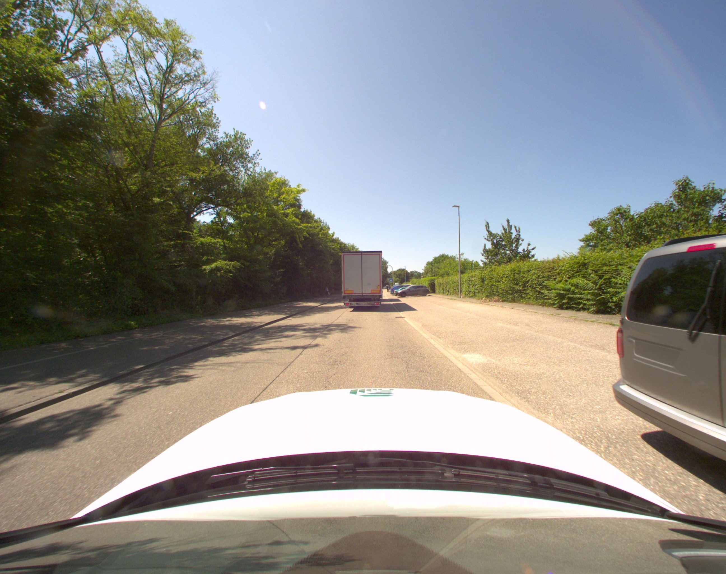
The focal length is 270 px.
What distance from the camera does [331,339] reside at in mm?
7790

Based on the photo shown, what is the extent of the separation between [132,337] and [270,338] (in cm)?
437

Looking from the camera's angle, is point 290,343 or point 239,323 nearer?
point 290,343

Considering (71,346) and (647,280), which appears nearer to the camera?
(647,280)

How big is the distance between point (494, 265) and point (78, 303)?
22.6m

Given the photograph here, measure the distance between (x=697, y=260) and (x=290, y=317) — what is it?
50.9 ft

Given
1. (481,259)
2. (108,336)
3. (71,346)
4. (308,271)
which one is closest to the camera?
(71,346)

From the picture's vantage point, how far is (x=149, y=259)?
11.3 m

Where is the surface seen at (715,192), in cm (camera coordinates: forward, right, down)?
(865, 1107, -292)

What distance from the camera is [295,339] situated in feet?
26.2

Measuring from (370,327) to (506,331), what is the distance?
15.0 ft

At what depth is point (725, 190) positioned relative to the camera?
8.51 meters

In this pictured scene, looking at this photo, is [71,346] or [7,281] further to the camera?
[7,281]

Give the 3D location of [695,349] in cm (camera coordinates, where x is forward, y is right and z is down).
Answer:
(191, 230, 44)

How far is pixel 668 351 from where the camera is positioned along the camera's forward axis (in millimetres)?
2138

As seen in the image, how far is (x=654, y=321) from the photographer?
222 centimetres

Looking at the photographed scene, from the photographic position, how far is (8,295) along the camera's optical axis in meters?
9.05

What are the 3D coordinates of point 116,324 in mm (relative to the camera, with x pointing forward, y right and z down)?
(9637, -8916, 1382)

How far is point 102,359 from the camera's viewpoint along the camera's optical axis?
5.98 meters

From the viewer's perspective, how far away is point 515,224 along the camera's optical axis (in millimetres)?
22870

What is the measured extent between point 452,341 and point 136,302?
562 inches

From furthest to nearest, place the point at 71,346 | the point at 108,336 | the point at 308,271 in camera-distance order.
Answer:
the point at 308,271 → the point at 108,336 → the point at 71,346

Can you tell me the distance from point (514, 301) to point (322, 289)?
3941cm
